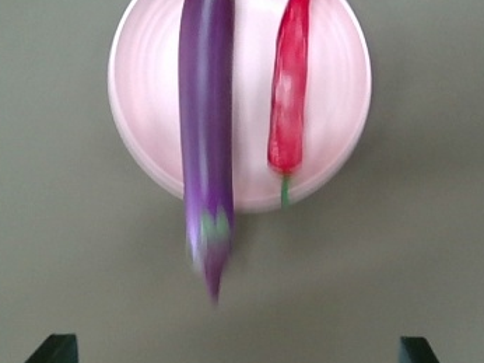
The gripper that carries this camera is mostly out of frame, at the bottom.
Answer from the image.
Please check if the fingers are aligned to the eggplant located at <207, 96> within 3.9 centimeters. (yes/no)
No
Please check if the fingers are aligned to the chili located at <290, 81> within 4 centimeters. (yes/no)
No
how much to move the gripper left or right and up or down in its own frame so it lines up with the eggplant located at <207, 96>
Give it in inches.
1.5 left / 3.0 up
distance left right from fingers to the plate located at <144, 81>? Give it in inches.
3.6 left
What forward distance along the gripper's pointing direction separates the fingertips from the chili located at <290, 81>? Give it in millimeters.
237
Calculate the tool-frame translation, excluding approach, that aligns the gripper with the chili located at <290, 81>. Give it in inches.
0.8 right / 3.4 up
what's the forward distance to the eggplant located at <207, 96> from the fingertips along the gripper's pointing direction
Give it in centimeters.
22.9
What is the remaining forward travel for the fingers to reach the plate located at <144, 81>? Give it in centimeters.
26.4
